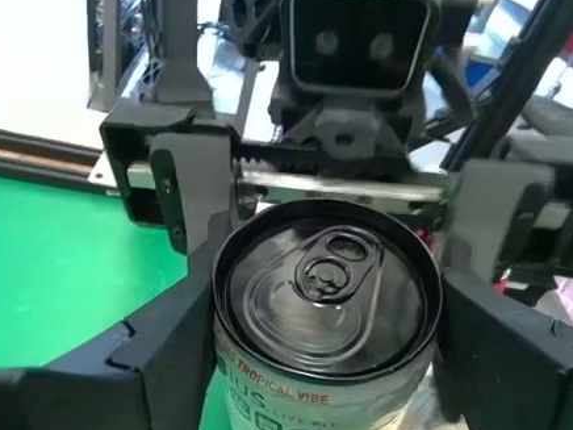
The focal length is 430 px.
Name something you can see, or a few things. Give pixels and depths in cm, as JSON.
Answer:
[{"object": "can", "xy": [330, 321], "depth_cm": 9.7}]

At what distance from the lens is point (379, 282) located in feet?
0.340

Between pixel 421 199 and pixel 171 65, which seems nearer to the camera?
pixel 421 199

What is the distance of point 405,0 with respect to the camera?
14.2 centimetres

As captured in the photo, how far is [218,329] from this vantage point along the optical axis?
0.097 metres

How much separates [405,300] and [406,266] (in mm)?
10

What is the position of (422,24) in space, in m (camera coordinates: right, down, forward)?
(0.047, -0.067, 0.148)

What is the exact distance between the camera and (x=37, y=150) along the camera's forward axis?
53.8cm

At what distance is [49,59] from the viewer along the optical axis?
2.313 meters

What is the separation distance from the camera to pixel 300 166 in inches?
7.16

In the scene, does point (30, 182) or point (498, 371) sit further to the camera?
point (30, 182)

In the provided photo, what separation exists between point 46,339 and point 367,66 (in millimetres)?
370

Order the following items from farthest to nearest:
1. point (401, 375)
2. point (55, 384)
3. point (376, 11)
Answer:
1. point (376, 11)
2. point (401, 375)
3. point (55, 384)

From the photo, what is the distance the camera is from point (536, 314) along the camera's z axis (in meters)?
0.077

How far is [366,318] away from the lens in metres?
0.097

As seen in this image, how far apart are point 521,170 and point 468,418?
10.0 centimetres

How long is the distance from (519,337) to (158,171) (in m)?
0.141

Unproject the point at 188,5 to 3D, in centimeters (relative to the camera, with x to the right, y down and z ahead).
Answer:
(-10.0, -21.3, 43.0)
